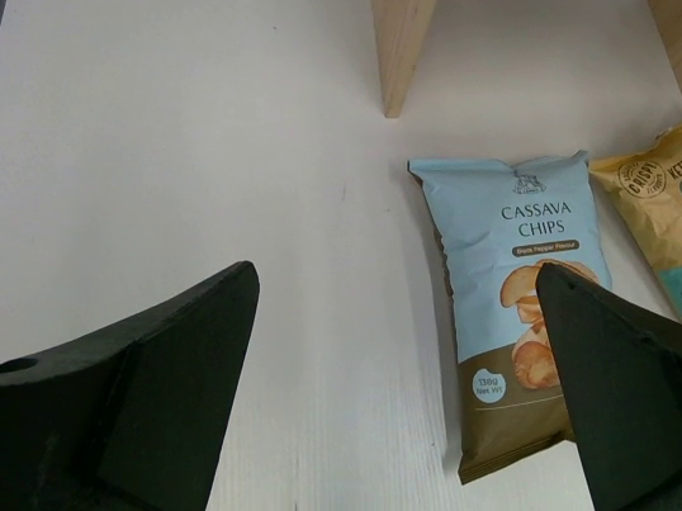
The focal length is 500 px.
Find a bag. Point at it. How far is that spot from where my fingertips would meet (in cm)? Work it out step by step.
Where the fingertips would meet: at (401, 275), depth ≈ 14.9 cm
Bag: at (505, 219), depth ≈ 42.2 cm
Forward = object depth - fingertip depth = 42.2 - 14.9 = 27.3 cm
Right of the fingertips ≈ 8.5 cm
Down from the fingertips ≈ -1.2 cm
Total distance = √(forward² + right² + down²) = √(27.3² + 8.5² + (-1.2)²) = 28.6 cm
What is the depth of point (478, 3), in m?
0.613
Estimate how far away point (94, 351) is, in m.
0.080
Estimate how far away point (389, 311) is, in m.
0.458
